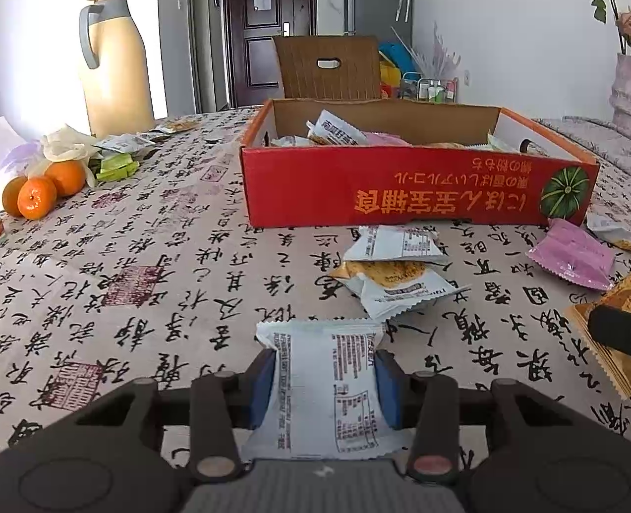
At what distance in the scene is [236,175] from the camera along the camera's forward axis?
410mm

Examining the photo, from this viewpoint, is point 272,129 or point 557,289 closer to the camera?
point 557,289

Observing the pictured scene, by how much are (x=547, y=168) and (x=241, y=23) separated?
485.9 centimetres

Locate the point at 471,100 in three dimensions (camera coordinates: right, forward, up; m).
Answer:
(0.862, 1.808, 0.878)

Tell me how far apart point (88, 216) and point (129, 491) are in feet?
1.245

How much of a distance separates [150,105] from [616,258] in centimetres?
78.4

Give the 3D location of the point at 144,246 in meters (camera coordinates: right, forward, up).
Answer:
(-0.144, 0.290, 0.010)

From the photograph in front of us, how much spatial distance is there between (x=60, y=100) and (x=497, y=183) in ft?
10.846

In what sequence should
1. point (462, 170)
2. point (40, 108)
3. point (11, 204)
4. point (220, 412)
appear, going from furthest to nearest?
point (40, 108)
point (11, 204)
point (462, 170)
point (220, 412)

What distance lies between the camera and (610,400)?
0.473 ft

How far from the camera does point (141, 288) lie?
0.241m

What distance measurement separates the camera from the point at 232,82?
4.363 metres

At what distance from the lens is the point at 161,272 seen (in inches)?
10.16

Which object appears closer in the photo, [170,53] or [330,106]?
[330,106]

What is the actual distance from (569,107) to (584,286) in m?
1.183

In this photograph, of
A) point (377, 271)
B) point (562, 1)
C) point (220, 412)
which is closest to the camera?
point (220, 412)

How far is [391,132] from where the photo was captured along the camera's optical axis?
18.72 inches

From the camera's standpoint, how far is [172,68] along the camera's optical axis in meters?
2.579

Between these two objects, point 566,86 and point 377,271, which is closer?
point 377,271

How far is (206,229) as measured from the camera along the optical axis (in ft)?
1.013

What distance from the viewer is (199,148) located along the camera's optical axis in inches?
20.23

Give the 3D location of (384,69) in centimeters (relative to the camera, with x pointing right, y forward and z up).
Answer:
(50.4, 248.9, 139.8)

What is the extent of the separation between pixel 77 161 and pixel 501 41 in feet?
5.821
